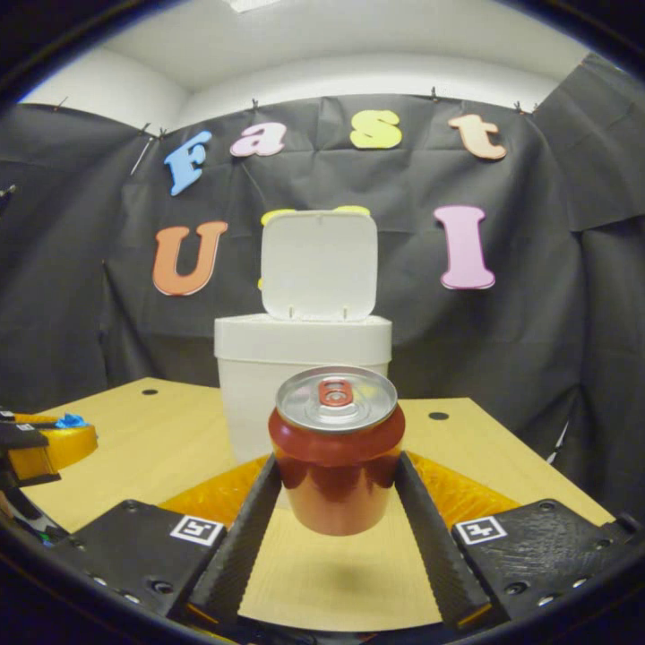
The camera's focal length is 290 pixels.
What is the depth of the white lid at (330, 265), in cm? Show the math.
Physical size ≈ 19.6 cm
Edges: (261, 265), (376, 265)
Size in the image = 376 − 261 = 115 px
Distance from the camera = focal length × physical size ÷ size in the image = 290 × 19.6 ÷ 115 = 49.4 cm
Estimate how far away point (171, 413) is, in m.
0.623
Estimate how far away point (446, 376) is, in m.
0.826
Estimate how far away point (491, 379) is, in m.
0.794
